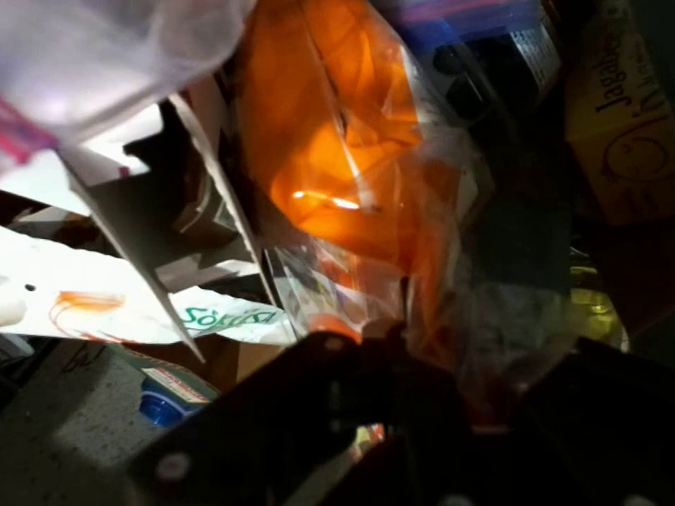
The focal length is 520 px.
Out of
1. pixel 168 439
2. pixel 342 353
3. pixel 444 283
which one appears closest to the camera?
pixel 168 439

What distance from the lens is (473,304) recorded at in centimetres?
13.5

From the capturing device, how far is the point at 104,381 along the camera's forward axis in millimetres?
962

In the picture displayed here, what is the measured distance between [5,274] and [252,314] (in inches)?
6.85

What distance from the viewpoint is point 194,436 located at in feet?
0.299

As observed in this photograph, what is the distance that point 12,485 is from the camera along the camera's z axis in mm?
860

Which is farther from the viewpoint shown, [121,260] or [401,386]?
[121,260]

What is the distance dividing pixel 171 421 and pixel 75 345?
0.330 meters

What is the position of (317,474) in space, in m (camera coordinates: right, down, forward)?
(-0.004, 0.049, 0.114)

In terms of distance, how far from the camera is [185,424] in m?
0.095

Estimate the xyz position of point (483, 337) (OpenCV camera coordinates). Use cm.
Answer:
(3.6, 2.1, 12.7)

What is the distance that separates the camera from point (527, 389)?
9.9 centimetres

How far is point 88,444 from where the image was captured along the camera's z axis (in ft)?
3.057

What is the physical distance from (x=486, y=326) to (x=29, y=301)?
1.121 ft

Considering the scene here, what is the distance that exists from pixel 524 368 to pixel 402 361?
0.026 meters

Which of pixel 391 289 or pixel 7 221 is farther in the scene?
pixel 7 221

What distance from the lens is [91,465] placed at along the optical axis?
36.48 inches

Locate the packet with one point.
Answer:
(342, 147)
